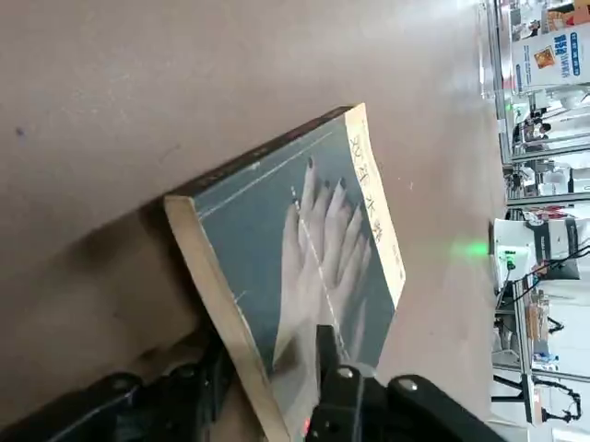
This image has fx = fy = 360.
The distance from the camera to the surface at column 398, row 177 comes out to 15.4 inches.
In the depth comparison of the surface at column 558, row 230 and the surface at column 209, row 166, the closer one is the surface at column 209, row 166.
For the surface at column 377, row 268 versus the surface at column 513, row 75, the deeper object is the surface at column 513, row 75.
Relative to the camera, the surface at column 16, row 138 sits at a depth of 4.1 inches.
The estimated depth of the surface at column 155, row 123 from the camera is 5.7 inches.
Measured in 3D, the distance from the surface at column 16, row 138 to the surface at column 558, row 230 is 48.4 inches.
